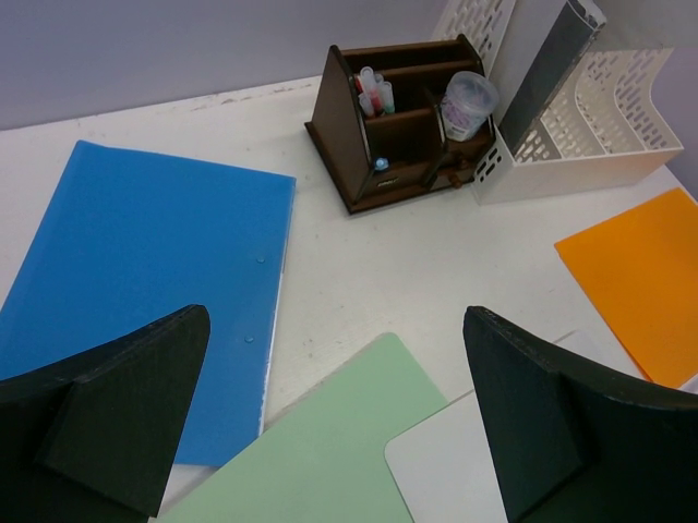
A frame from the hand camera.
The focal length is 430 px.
(1) With the camera held level facing north, which way from centre lies the blue folder, east or west?
Solution: West
(2) To push the blue folder away from the gripper, which side of it should your hand go on, left or right, as seen from the camera?
Solution: Right
